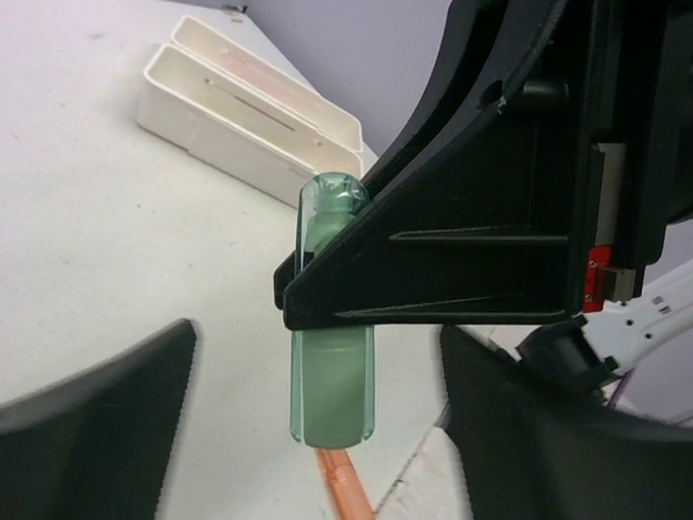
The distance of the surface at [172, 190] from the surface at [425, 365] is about 0.332 m.
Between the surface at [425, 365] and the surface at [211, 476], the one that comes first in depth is the surface at [211, 476].
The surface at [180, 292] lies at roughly 0.406 m from the camera.
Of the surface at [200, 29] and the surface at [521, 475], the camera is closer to the surface at [521, 475].
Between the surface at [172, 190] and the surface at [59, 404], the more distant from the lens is the surface at [172, 190].
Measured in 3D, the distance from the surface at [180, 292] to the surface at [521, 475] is 0.366 m.
